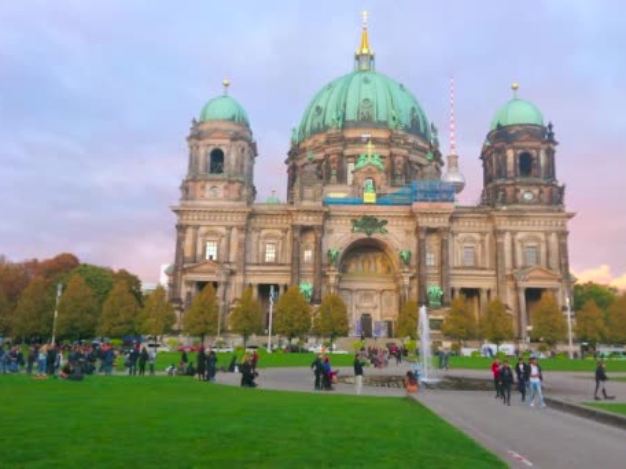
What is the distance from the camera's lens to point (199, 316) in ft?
202

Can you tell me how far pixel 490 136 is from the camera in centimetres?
7857

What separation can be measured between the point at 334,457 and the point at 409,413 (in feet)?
22.2

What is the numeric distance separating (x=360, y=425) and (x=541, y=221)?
6514cm

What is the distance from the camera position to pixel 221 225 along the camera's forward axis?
237 ft

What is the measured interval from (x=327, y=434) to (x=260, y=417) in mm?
2693

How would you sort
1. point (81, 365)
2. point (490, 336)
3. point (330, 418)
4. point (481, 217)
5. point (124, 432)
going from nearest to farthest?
point (124, 432)
point (330, 418)
point (81, 365)
point (490, 336)
point (481, 217)

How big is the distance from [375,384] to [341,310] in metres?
34.2

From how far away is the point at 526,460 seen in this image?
1044 centimetres

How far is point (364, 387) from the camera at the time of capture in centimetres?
2618

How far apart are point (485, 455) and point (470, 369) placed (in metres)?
31.4

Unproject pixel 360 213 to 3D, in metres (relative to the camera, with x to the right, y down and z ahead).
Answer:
(6.10, -2.73, 72.71)

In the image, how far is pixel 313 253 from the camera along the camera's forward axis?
71913mm

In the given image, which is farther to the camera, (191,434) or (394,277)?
(394,277)

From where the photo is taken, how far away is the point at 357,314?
244 feet

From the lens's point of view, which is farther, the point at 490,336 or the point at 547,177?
the point at 547,177

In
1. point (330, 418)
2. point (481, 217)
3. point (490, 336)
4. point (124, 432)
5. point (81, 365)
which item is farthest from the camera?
point (481, 217)

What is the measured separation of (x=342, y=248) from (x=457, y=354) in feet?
66.4

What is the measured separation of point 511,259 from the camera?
70996mm

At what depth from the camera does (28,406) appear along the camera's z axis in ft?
48.3

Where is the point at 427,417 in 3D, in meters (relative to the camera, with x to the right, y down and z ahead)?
(3.07, 4.91, 15.12)

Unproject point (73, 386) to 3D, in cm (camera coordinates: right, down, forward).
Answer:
(-893, 566, 2152)

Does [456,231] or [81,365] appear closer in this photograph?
[81,365]
